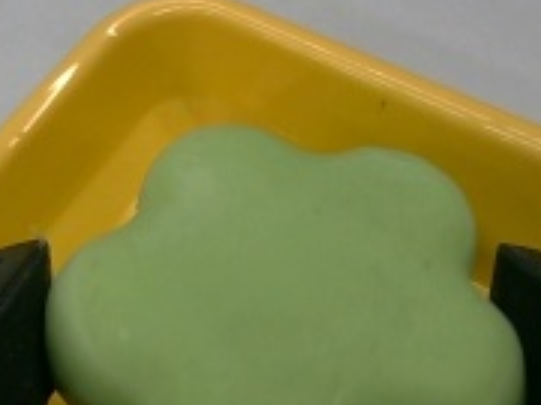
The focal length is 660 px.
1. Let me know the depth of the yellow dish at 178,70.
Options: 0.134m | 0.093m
0.134m
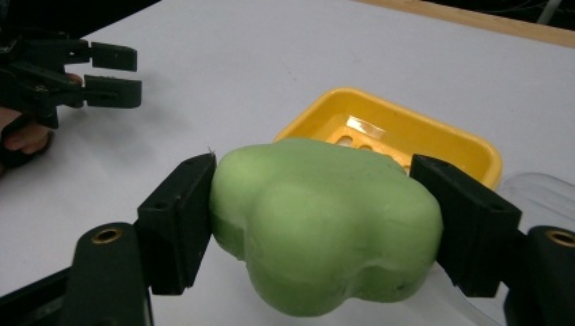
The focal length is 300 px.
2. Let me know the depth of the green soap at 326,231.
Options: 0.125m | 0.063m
0.063m
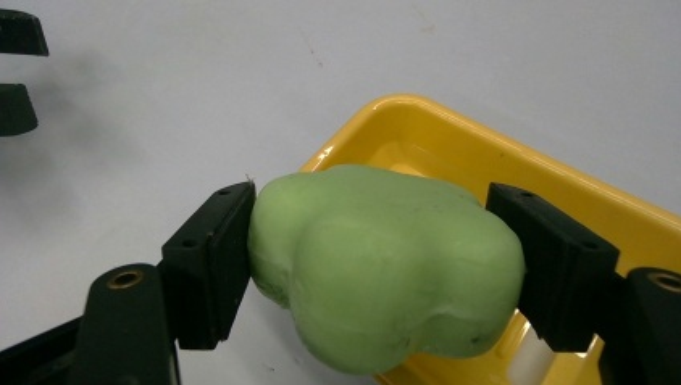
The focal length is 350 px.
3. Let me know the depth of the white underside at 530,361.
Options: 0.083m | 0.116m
0.116m
